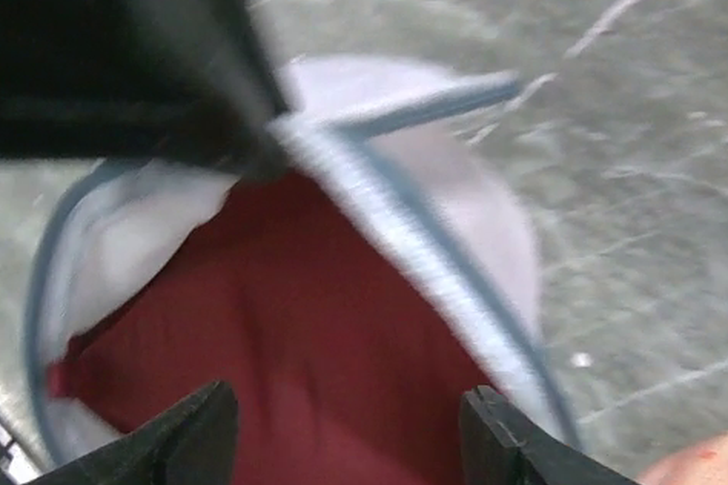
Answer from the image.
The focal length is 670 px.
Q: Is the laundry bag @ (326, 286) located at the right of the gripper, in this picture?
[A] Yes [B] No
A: [B]
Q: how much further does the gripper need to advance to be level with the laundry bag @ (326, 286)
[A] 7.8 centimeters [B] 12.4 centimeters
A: [A]
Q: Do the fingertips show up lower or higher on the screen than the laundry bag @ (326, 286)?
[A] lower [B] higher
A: [A]
